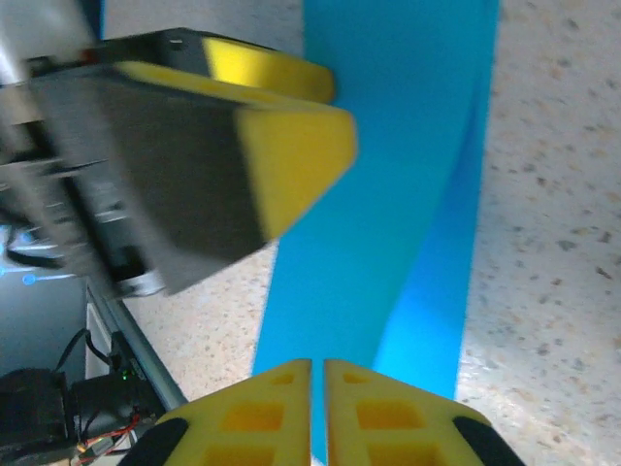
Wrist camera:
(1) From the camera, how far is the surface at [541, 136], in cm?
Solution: 11.9
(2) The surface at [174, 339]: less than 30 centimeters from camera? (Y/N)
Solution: N
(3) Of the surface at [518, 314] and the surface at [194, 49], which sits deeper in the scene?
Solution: surface at [194, 49]
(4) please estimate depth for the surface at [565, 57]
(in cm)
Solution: 11.3
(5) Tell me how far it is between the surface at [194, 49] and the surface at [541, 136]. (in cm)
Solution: 14.9
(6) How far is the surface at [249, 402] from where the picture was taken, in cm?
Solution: 7.2
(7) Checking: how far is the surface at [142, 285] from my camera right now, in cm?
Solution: 11.1
